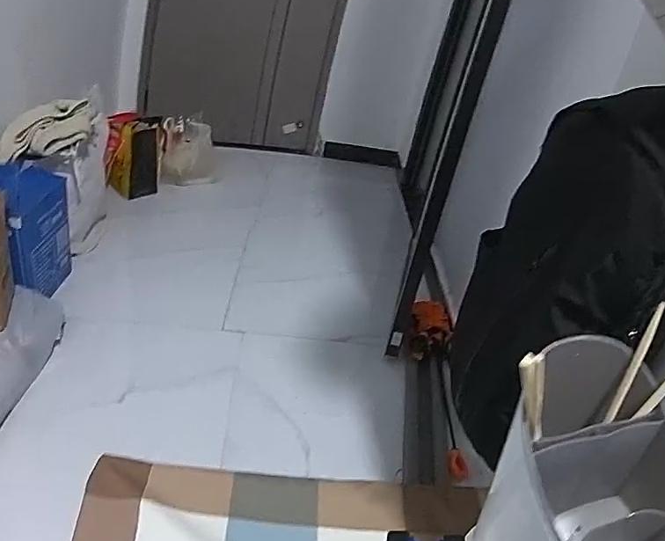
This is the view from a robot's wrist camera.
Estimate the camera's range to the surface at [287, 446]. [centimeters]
The surface at [287, 446] sits about 93 centimeters away.
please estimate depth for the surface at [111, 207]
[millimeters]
Approximately 1706 millimeters.
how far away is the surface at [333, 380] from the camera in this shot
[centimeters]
I'd estimate 111 centimeters.
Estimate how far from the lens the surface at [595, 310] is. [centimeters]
The depth is 45 centimeters.
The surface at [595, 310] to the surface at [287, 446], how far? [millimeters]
Somewhere around 647 millimeters.
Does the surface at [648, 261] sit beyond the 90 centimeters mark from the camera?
Nope.
